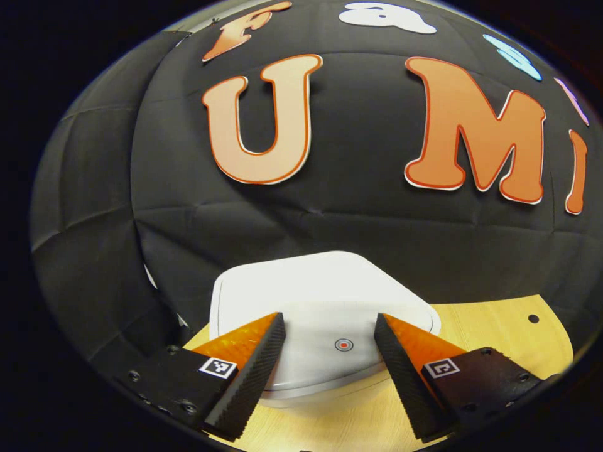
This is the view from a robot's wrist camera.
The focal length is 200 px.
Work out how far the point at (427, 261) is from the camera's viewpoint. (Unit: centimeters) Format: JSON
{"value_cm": 43.4}
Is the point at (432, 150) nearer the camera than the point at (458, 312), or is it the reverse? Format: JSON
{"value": "point at (432, 150)"}
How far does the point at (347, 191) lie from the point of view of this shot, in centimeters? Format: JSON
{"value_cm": 43.5}
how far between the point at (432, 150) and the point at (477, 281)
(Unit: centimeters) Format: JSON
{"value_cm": 44.6}
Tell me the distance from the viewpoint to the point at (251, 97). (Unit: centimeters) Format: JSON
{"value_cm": 42.1}
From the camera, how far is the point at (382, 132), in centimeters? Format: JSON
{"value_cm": 35.3}
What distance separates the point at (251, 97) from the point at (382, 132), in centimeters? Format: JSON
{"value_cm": 35.5}
